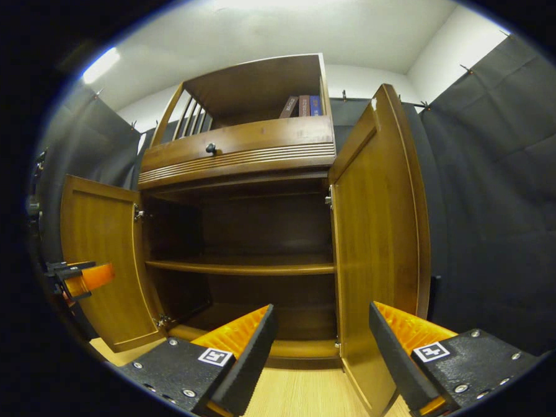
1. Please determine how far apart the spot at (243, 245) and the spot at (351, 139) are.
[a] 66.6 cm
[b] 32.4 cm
[a]
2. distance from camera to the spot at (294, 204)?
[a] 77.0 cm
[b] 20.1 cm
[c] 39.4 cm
[a]
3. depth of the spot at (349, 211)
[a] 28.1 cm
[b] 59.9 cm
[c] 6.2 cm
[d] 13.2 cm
[a]
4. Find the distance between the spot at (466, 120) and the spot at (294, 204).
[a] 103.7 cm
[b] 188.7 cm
[a]
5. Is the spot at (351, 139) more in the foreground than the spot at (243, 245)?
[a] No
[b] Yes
[b]
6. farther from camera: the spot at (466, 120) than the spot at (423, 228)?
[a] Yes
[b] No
[a]
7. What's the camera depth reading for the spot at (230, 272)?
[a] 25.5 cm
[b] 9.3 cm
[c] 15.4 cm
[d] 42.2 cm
[d]
